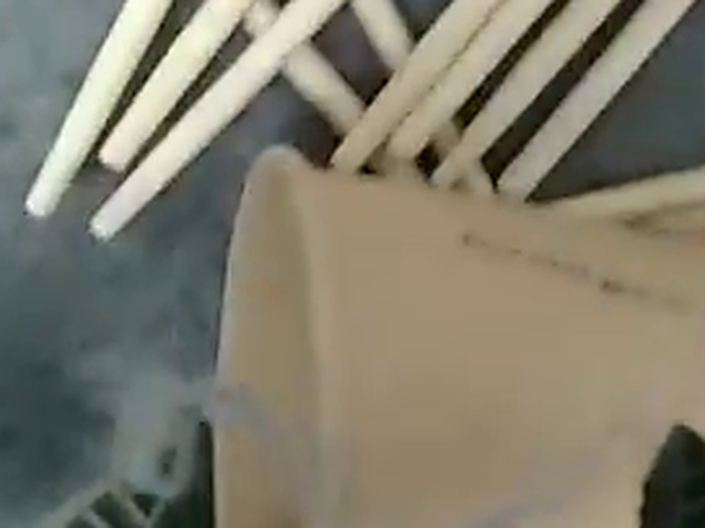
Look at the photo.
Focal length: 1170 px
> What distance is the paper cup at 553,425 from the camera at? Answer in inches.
around 5.3 in
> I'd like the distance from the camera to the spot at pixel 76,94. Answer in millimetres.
around 180 mm
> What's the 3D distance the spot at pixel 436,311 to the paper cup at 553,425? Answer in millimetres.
around 19 mm
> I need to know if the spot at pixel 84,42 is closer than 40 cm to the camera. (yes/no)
yes
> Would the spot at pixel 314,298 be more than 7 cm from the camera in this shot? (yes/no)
yes
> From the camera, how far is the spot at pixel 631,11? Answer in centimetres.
around 18.6 cm
